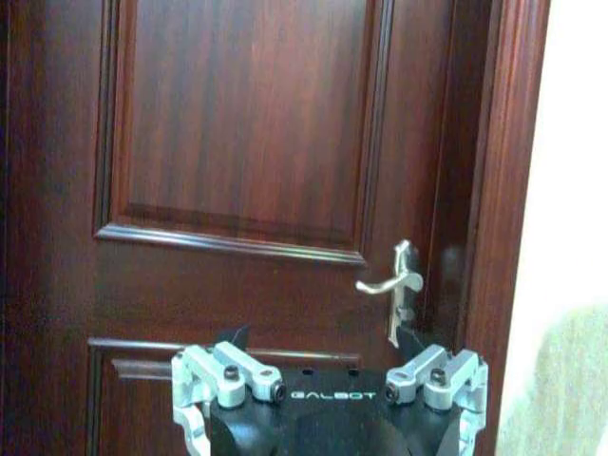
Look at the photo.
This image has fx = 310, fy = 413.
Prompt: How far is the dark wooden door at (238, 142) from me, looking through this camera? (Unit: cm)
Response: About 48.8 cm.

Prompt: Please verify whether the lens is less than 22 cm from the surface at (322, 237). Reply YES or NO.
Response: NO.

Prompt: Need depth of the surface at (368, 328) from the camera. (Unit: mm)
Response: About 541 mm.

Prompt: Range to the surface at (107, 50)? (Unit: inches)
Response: About 17.6 in.

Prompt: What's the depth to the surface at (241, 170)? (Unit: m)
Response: About 0.492 m.

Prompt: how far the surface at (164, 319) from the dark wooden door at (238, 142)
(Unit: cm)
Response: About 23.8 cm.

